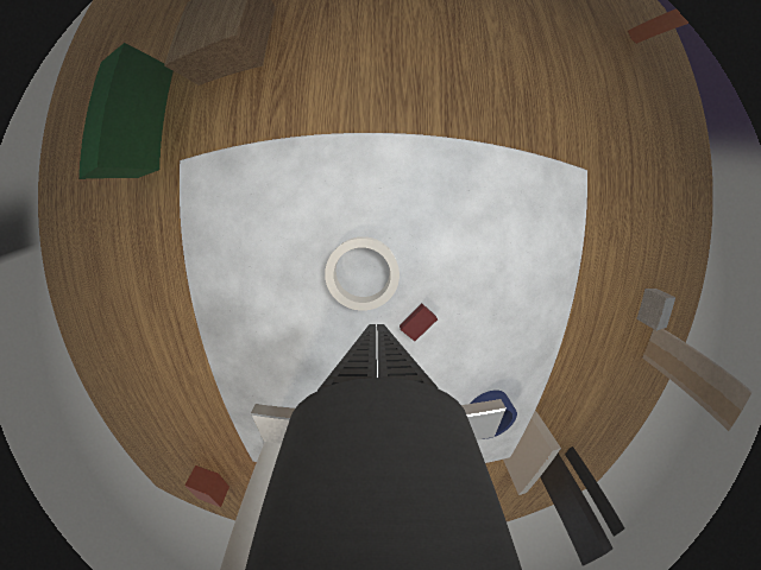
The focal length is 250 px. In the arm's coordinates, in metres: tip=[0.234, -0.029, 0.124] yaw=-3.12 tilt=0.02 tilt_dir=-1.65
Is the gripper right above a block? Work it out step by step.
Block: pixel (417, 322)
Where the gripper would land: (375, 260)
Error right in the image: about 0.060 m
Error up in the image: about -0.089 m
Image right, in the arm's axes = (cos(yaw), sin(yaw)) = (cos(-3.12), sin(-3.12)) = (-1.000, -0.022)
Image up, in the arm's axes = (-sin(yaw), cos(yaw)) = (0.022, -1.000)
Move = error right * image right + error up * image up = 0.060 * (-1.000, -0.022) + (-0.089) * (0.022, -1.000) = (-0.062, 0.088) m
Goal = tip + move = (0.234, -0.029) + (-0.062, 0.088) = (0.172, 0.059) m
Length of the move = sqrt((-0.062)^2 + 0.088^2) = 0.108 m
Lined up (within 0.02 m)? 0.108 >= 0.02, so no
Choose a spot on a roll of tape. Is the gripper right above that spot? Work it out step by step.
Roll of tape: pixel (356, 299)
Where the gripper would land: (375, 260)
Error right in the image: about -0.027 m
Error up in the image: about -0.053 m
Image right, in the arm's axes = (cos(yaw), sin(yaw)) = (cos(-3.12), sin(-3.12)) = (-1.000, -0.022)
Image up, in the arm's axes = (-sin(yaw), cos(yaw)) = (0.022, -1.000)
Move = error right * image right + error up * image up = -0.027 * (-1.000, -0.022) + (-0.053) * (0.022, -1.000) = (0.026, 0.054) m
Goal = tip + move = (0.234, -0.029) + (0.026, 0.054) = (0.260, 0.025) m
Length of the move = sqrt(0.026^2 + 0.054^2) = 0.060 m
Lined up (within 0.02 m)? 0.060 >= 0.02, so no
